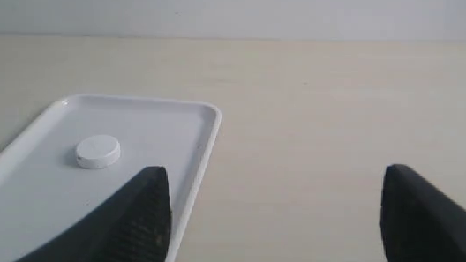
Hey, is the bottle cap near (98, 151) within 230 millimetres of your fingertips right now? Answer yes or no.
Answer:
no
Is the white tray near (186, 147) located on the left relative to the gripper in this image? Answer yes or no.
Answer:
yes
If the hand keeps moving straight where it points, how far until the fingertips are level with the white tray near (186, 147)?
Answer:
approx. 29.6 centimetres
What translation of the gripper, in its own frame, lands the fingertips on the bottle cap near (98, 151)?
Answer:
left 16.5 centimetres / down 14.0 centimetres / forward 26.9 centimetres
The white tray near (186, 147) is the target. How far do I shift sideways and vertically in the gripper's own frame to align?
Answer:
left 8.7 centimetres / down 15.2 centimetres
